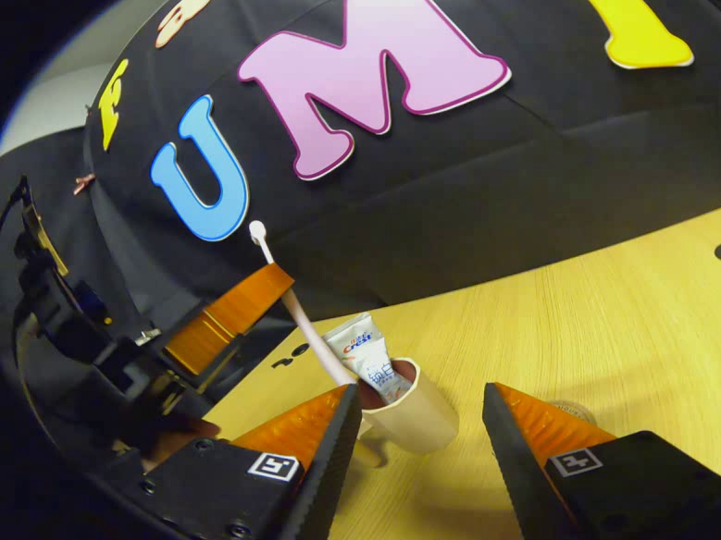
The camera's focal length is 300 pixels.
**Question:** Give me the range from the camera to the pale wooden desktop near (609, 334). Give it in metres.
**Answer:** approx. 0.226 metres

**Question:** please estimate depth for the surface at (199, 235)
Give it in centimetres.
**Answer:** approx. 65.8 centimetres

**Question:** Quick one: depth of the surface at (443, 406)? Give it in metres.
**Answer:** approx. 0.251 metres

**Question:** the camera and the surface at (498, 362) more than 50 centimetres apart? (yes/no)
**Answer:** no

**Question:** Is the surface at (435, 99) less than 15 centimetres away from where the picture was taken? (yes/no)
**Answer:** no

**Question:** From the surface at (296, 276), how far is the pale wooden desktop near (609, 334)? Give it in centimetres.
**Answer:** approx. 57.4 centimetres

